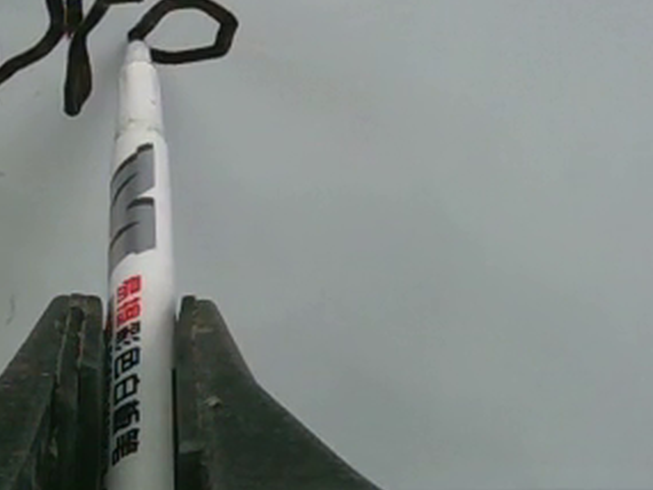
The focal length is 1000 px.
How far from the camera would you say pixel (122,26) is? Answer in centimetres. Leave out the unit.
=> 18.7
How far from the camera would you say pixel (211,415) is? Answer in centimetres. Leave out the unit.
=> 9.7
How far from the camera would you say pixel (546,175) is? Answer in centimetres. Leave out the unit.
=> 22.2
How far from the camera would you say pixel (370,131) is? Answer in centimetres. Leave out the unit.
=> 20.9
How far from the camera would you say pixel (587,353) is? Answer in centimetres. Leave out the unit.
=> 25.6
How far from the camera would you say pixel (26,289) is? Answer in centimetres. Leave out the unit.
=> 22.4
